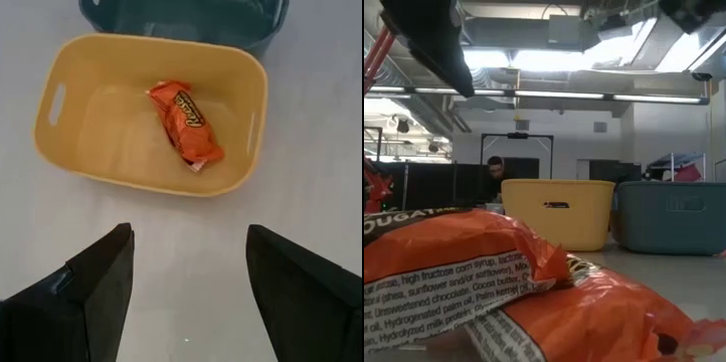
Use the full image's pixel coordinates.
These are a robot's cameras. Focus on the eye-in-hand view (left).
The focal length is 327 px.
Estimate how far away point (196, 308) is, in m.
0.24
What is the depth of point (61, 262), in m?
0.26
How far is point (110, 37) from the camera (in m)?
0.24
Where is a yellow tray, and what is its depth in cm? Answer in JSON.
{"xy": [150, 127], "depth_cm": 27.6}
